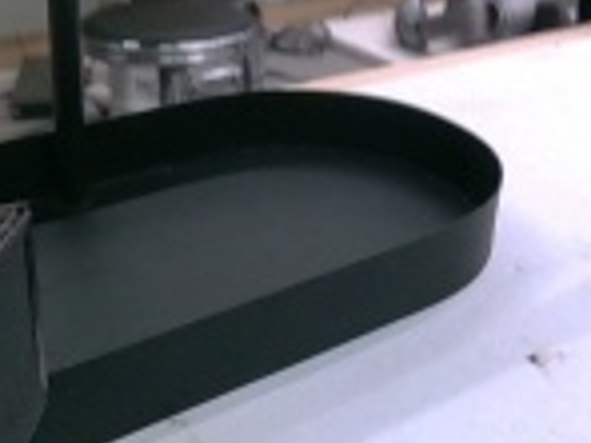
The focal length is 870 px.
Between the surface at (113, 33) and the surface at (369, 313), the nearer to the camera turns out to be the surface at (369, 313).
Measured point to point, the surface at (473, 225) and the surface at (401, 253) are 0.04 m apart.
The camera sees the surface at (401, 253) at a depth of 0.28 m.
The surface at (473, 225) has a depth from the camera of 0.30 m.
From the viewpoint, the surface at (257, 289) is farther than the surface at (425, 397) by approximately 0.05 m.
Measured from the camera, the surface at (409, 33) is 2.78 m away.
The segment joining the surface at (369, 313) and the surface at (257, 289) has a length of 0.05 m.
